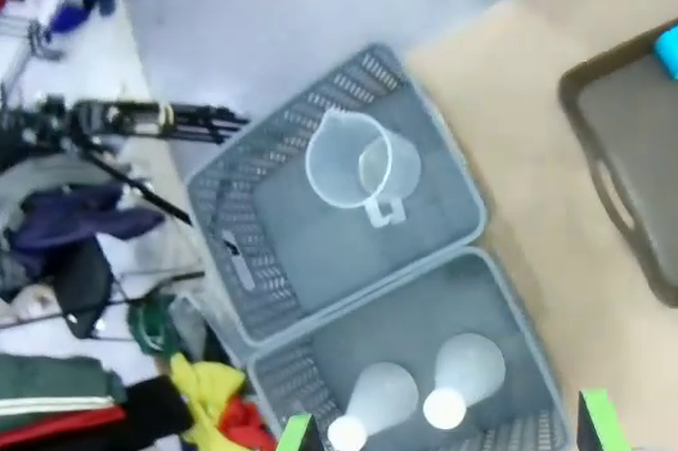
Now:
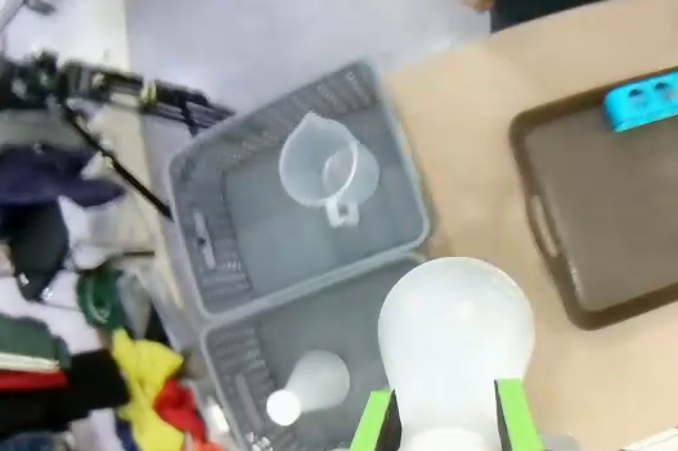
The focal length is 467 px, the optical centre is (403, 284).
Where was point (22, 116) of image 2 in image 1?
[45, 160]
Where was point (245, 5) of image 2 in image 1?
[254, 12]
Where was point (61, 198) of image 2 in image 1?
[98, 234]
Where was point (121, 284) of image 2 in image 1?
[173, 309]
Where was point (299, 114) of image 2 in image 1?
[319, 112]
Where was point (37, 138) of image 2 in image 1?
[64, 179]
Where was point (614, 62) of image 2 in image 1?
[658, 3]
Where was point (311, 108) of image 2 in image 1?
[332, 103]
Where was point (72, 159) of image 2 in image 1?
[104, 194]
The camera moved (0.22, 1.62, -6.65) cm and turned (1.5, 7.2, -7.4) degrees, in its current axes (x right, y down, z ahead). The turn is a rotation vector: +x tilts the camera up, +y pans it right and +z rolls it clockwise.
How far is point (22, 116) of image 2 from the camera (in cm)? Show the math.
Match in image 1: (45, 160)
Lens distortion: too large to triangulate
Depth ~ 121.5 cm
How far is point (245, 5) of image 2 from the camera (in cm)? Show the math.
Match in image 1: (254, 12)
Lens distortion: too large to triangulate
Depth ~ 160.2 cm
